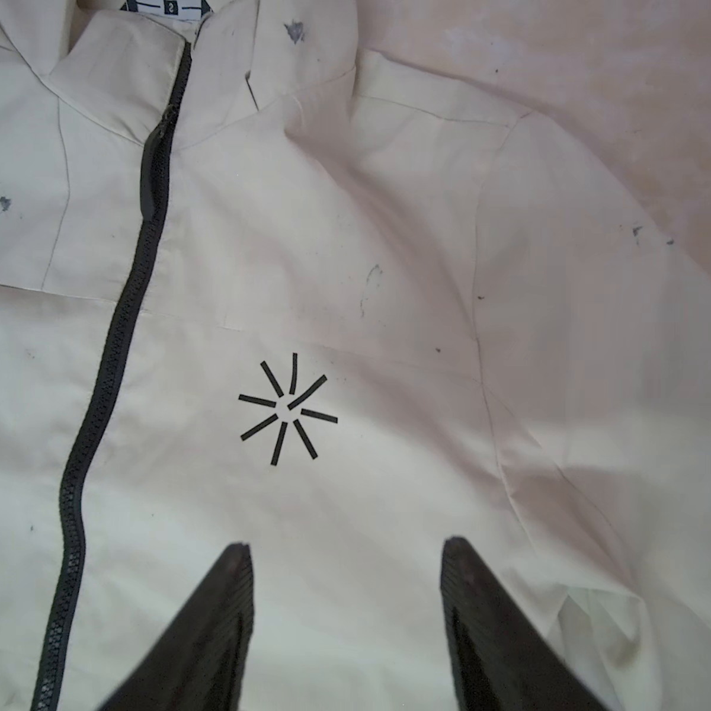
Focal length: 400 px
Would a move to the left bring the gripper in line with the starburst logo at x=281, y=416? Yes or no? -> yes
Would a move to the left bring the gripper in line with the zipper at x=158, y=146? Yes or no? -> yes
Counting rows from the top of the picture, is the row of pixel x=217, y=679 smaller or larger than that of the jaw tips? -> larger
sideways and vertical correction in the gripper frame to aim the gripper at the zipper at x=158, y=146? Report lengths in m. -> 0.112 metres left; 0.083 metres up
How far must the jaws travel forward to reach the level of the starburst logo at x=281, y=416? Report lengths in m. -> ~0.102 metres
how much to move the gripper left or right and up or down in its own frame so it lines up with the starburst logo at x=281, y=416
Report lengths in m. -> 0.031 metres left; 0.029 metres down
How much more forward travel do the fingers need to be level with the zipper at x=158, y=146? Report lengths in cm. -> ~20.2 centimetres
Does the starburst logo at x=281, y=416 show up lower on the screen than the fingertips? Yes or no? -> no
